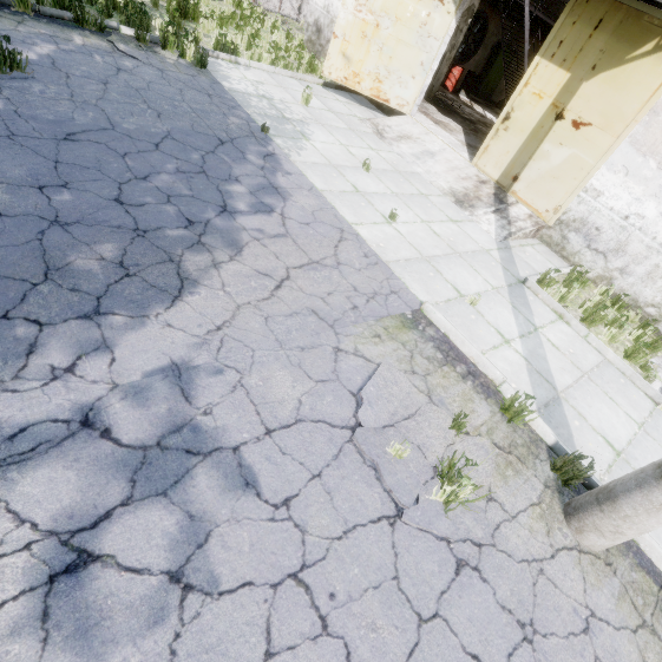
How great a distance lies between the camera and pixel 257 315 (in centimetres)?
418

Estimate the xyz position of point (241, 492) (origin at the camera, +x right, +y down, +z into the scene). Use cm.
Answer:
(-67, 122, 285)

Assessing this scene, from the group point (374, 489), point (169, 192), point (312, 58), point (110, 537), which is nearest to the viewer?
point (110, 537)

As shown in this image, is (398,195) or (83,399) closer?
(83,399)

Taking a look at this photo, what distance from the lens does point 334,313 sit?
4657 mm

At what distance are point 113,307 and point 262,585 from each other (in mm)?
2715

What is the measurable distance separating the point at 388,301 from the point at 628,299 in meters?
6.14

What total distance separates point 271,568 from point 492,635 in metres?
1.75

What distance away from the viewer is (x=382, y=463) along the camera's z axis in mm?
3359

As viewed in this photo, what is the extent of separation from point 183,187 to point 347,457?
4.33m

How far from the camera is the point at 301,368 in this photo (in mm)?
3876

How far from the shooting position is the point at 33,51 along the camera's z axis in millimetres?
6584

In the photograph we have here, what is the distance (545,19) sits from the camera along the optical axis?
1695cm

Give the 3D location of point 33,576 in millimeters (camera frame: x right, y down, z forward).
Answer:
(-1676, 1391, 2172)

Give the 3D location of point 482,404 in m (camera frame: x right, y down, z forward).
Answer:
(1.77, 0.86, 4.33)

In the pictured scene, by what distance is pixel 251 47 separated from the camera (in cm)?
1112

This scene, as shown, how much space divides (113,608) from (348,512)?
5.33 feet

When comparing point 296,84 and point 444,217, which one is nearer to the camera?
point 444,217

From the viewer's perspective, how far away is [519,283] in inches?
283

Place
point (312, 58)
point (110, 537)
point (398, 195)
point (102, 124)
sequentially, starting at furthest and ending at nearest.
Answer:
point (312, 58) > point (398, 195) > point (102, 124) > point (110, 537)

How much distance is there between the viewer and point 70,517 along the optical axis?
7.91ft

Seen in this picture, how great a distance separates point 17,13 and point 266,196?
625 centimetres

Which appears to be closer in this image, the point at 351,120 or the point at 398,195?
the point at 398,195
